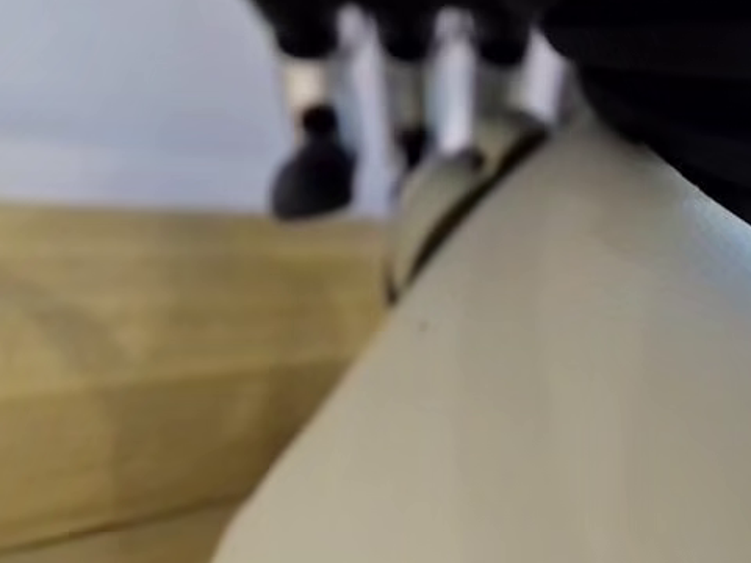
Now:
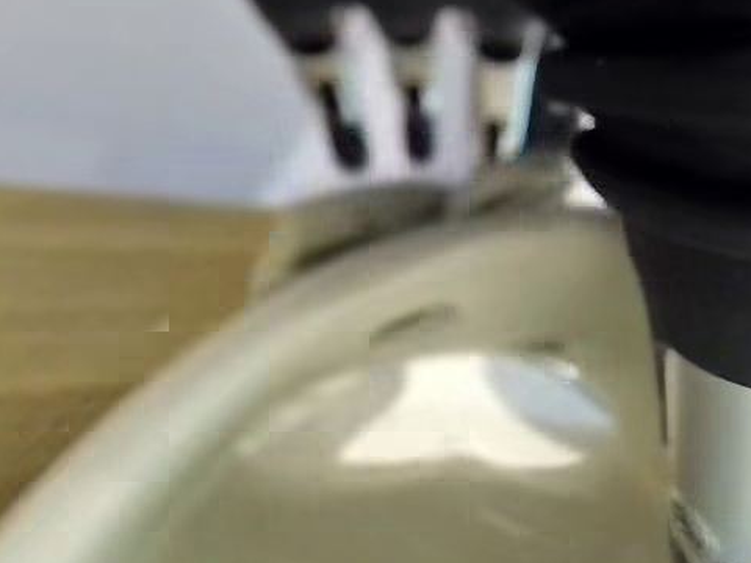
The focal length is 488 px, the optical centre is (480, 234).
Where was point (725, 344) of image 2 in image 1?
on the gripper
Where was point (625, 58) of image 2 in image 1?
on the gripper
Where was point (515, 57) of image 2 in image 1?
on the gripper
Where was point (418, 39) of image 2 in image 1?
on the gripper
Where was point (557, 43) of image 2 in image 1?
on the gripper
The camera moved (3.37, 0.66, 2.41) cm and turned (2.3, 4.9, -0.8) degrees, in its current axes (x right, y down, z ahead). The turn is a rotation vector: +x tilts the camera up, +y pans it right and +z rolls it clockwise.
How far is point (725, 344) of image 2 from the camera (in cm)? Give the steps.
Match in image 1: it moves with the camera, so can't triangulate
Depth by eye ≈ 8.2 cm
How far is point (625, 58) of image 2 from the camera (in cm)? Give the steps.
Match in image 1: it moves with the camera, so can't triangulate
Depth by eye ≈ 6.4 cm
